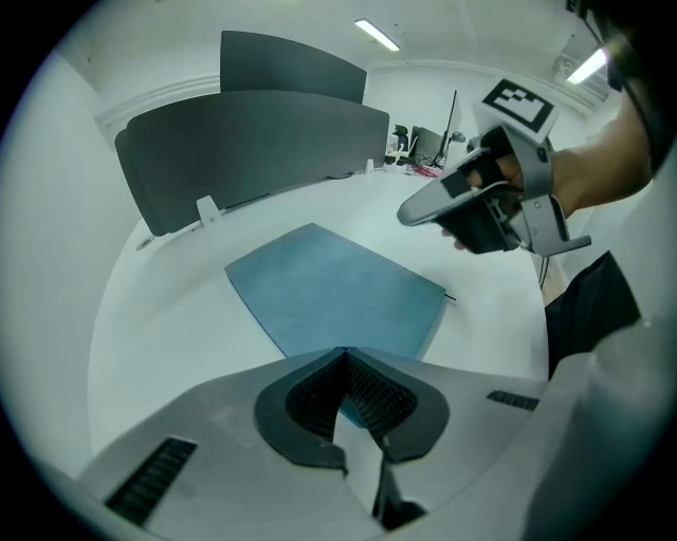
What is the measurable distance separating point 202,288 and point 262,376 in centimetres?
17.1

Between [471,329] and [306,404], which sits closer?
[306,404]

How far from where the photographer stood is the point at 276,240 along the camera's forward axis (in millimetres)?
235

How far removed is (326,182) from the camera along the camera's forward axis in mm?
476

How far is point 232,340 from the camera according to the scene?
12.4cm

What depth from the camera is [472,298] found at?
16.1cm

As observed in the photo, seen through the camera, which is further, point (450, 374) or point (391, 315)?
point (391, 315)

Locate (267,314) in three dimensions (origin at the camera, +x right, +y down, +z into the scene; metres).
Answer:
(-0.072, 0.044, 0.144)

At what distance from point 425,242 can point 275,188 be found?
1.225 ft

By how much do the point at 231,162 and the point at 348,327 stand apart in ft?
1.25

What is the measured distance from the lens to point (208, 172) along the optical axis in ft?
0.78

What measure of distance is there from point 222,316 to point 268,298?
5.3cm

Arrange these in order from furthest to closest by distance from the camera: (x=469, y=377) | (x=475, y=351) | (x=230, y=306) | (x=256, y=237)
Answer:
1. (x=256, y=237)
2. (x=230, y=306)
3. (x=475, y=351)
4. (x=469, y=377)

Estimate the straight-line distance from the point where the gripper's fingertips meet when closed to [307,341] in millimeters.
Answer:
41

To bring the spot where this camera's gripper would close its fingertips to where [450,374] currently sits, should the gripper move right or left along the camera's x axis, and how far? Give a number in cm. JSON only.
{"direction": "right", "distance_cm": 4.6}

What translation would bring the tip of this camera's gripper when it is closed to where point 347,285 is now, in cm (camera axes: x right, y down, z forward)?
(-0.1, -3.5, 6.1)

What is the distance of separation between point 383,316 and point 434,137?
1.28 metres

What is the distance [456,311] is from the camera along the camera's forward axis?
15.0 cm

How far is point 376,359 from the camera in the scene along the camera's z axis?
0.282 ft

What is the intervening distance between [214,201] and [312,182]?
30.3 cm

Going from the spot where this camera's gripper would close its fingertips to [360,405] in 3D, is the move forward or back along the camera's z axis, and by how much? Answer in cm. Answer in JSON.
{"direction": "back", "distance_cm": 2.6}

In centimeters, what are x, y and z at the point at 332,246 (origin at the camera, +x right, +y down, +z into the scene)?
(-1.1, -3.1, 22.0)

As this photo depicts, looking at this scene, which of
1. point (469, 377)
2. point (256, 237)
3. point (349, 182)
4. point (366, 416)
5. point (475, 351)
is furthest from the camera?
point (349, 182)

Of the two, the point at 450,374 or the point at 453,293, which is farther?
the point at 453,293

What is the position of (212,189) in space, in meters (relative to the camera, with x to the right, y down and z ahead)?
(-0.268, -0.166, 0.260)

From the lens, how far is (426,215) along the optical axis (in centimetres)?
14.1

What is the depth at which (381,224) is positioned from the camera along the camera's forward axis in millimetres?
276
